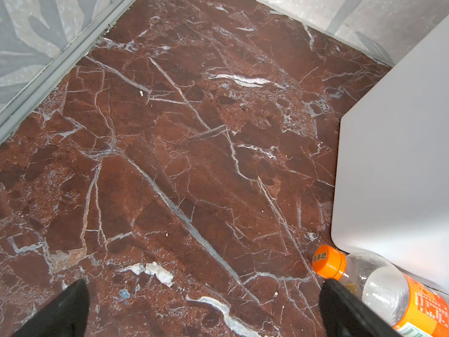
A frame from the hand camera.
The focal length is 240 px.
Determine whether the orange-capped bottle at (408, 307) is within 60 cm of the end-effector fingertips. yes
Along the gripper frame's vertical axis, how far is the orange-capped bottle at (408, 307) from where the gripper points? down by 12.0 cm
